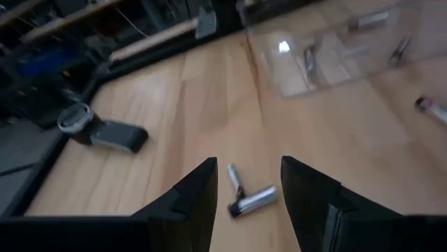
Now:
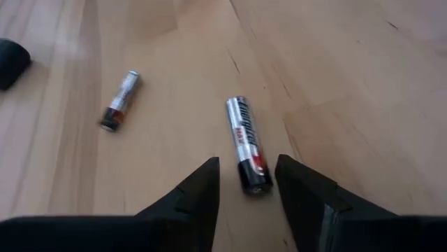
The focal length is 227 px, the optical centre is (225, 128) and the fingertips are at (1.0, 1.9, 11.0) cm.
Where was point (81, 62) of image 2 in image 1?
[173, 140]
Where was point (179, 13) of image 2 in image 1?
[229, 113]
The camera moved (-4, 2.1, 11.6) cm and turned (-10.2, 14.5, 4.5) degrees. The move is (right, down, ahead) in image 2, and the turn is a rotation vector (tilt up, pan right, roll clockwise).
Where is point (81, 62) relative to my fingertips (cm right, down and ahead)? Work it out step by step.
Match in image 1: (173, 140)
Lens distortion: small
Corrected for the turn = (173, 140) rotated by (10.2, -14.5, -4.5) degrees = (106, 105)
Shift in y = 105 − 62 = 43 px
Pixels from centre = 105 − 128 = -23 px
Depth = (focal length × move down − pixels from centre × move ahead) ÷ shift = (227 × 2.1 − (-23) × 11.6) ÷ 43 = (476.7 − (-266.8)) ÷ 43 = 743.5 ÷ 43 = 17.3 cm
Right of the camera = (x − centre x) × depth ÷ focal length = (81 − 225) × 17.3 ÷ 227 = -11.0 cm
Down from the camera = (y − centre y) × depth ÷ focal length = (62 − 128) × 17.3 ÷ 227 = -5.0 cm
From the fingertips = (right, down, depth) − fingertips = (-11.0, -5.0, 17.3) − (1.0, 1.9, 11.0) = (-12.0, -6.9, 6.3) cm
Between the fingers? no
